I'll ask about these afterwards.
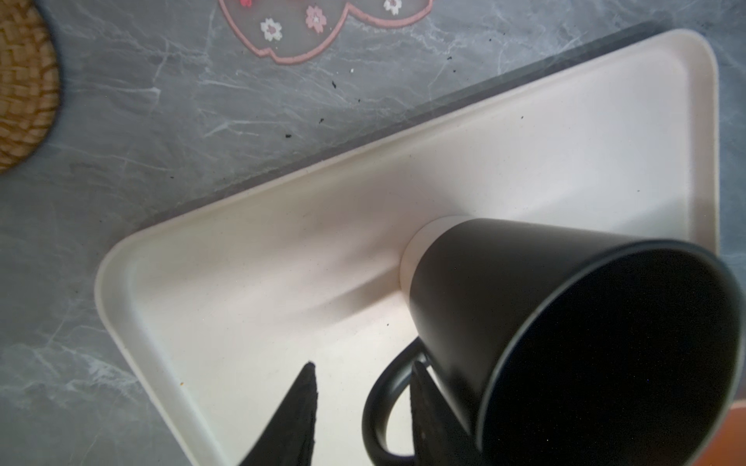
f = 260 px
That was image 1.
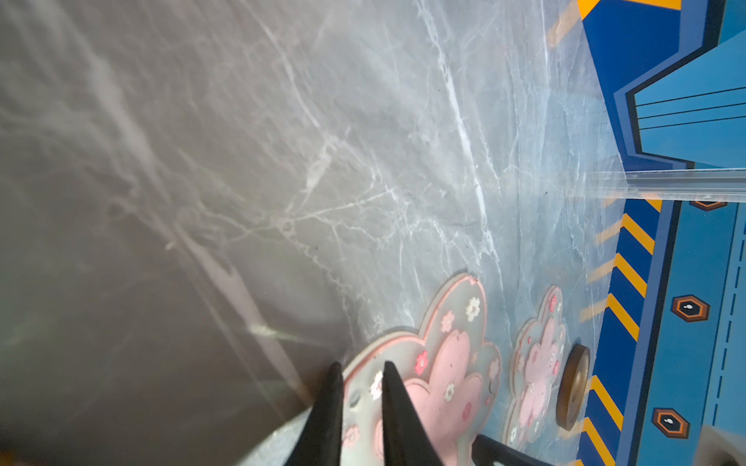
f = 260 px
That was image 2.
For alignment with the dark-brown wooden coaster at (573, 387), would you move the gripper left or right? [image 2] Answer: Easy: right.
